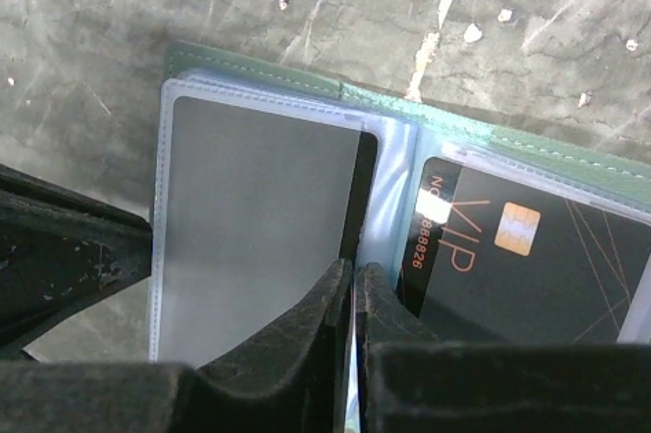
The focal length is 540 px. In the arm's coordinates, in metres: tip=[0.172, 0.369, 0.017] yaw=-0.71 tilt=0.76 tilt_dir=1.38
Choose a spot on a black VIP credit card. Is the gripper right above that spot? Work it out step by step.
Black VIP credit card: pixel (511, 260)
Spot straight below the gripper: (376, 260)
Gap right in the image ≈ 0.040 m
Gap up in the image ≈ 0.009 m
Image right, in the arm's axes = (cos(yaw), sin(yaw)) = (cos(-0.71), sin(-0.71)) = (0.758, -0.652)
Image up, in the arm's axes = (-sin(yaw), cos(yaw)) = (0.652, 0.758)
Move = gap right × image right + gap up × image up = 0.040 × (0.758, -0.652) + 0.009 × (0.652, 0.758) = (0.036, -0.019) m
Target = tip + move = (0.172, 0.369) + (0.036, -0.019) = (0.208, 0.350) m
Length of the move = √(0.036² + (-0.019)²) = 0.041 m
Lined up (within 0.02 m)? 0.041 ≥ 0.02, so no
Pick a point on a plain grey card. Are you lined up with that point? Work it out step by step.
Plain grey card: pixel (260, 180)
Spot straight below the gripper: (376, 260)
Gap right in the image ≈ -0.028 m
Gap up in the image ≈ 0.023 m
Image right, in the arm's axes = (cos(yaw), sin(yaw)) = (cos(-0.71), sin(-0.71)) = (0.758, -0.652)
Image up, in the arm's axes = (-sin(yaw), cos(yaw)) = (0.652, 0.758)
Move = gap right × image right + gap up × image up = -0.028 × (0.758, -0.652) + 0.023 × (0.652, 0.758) = (-0.006, 0.036) m
Target = tip + move = (0.172, 0.369) + (-0.006, 0.036) = (0.166, 0.405) m
Length of the move = √((-0.006)² + 0.036²) = 0.036 m
Lined up (within 0.02 m)? 0.036 ≥ 0.02, so no
